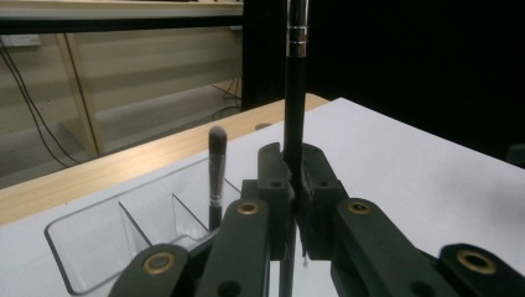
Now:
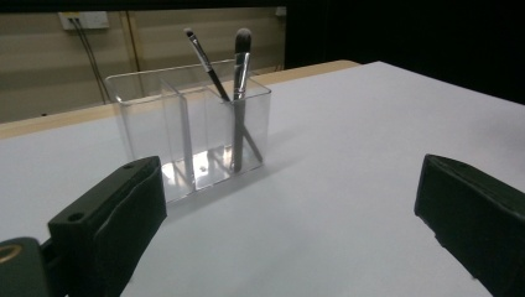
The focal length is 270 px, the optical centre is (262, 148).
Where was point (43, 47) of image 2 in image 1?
out of view
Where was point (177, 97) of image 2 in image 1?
hidden
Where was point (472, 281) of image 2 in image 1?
out of view
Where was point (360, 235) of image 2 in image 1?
out of view
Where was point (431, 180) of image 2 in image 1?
on the gripper
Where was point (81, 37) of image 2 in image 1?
[4, 57]
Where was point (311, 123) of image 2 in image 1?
hidden
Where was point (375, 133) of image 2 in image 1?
hidden
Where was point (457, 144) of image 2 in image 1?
[425, 206]
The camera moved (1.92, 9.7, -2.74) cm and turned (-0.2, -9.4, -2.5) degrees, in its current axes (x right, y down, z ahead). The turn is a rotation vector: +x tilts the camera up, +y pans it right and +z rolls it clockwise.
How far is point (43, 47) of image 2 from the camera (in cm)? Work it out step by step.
Same point in image 1: out of view, so can't triangulate
Estimated depth ≈ 107.0 cm
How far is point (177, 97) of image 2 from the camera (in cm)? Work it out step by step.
Same point in image 1: hidden, so can't triangulate
Estimated depth ≈ 19.5 cm
